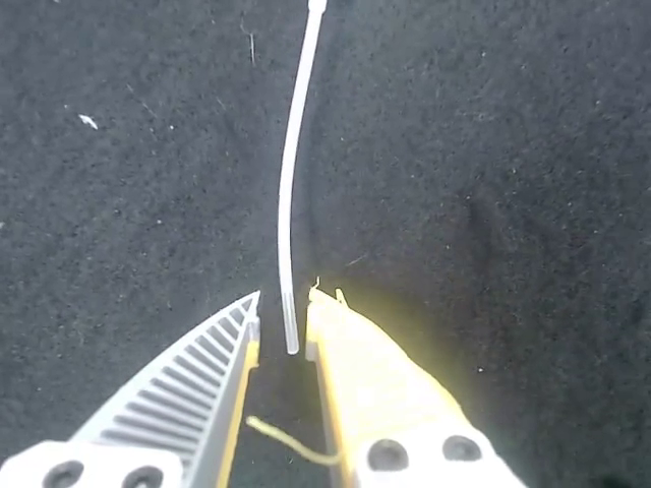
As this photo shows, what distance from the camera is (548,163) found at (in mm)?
134

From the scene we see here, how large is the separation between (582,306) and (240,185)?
10.7 centimetres

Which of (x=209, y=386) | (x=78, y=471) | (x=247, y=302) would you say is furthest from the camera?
(x=247, y=302)

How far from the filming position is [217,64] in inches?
5.17

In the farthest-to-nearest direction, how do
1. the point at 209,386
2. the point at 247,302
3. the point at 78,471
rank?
the point at 247,302 > the point at 209,386 > the point at 78,471

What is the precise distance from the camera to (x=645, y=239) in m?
0.135

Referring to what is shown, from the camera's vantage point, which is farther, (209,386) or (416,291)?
(416,291)

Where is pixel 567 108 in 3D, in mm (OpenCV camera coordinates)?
(72, -37, 132)

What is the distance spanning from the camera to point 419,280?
0.138 metres

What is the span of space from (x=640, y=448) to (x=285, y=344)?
0.116 m

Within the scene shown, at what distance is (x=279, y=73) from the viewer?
0.131 m

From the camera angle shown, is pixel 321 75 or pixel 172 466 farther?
pixel 321 75

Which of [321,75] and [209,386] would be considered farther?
[321,75]

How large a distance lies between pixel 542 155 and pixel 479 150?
0.059 ft

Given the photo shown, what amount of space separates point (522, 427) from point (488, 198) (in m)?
0.071

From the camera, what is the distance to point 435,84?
13.1 cm

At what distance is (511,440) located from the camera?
0.471 feet

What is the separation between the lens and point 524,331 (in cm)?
13.9

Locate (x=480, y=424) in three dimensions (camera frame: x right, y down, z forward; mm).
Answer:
(51, 57, 143)

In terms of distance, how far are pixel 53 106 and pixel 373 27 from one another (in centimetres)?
9.4

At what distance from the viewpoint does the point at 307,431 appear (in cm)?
14.5

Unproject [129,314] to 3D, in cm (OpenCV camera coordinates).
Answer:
(-5.6, 2.3, 14.1)
